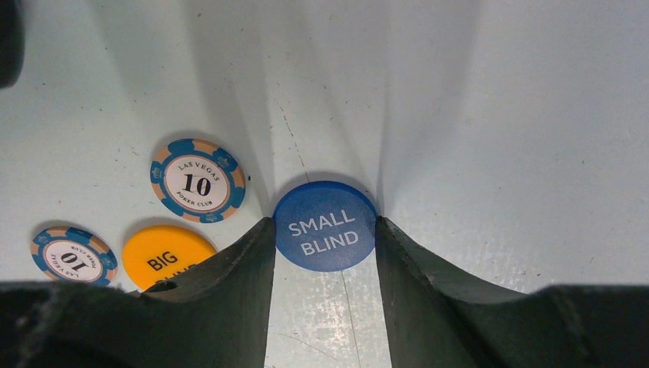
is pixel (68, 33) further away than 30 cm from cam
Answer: no
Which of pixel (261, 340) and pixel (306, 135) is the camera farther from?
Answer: pixel (306, 135)
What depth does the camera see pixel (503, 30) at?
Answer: 11.0 cm
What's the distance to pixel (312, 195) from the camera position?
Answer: 14.0 cm
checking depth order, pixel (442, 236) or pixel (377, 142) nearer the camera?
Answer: pixel (377, 142)
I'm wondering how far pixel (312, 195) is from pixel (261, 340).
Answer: 5.9 cm
